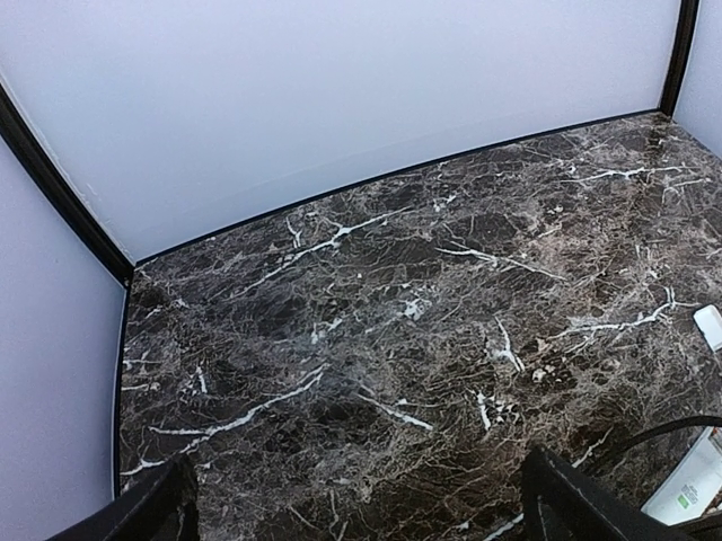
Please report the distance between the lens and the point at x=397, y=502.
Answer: Around 31.1 centimeters.
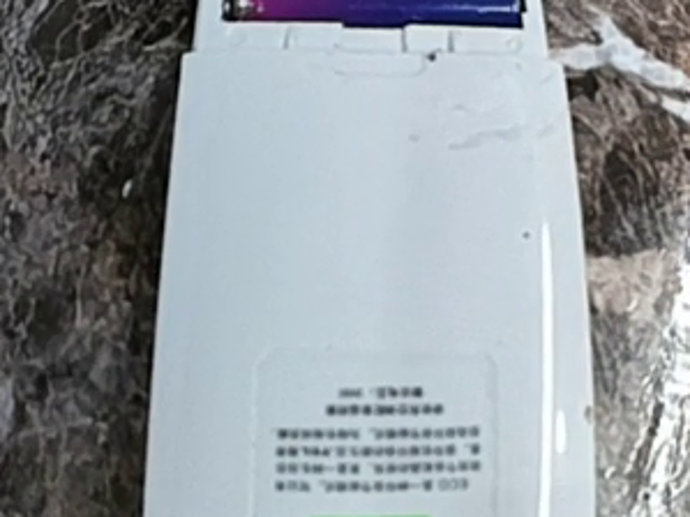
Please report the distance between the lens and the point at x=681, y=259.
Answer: Around 11.7 centimeters.
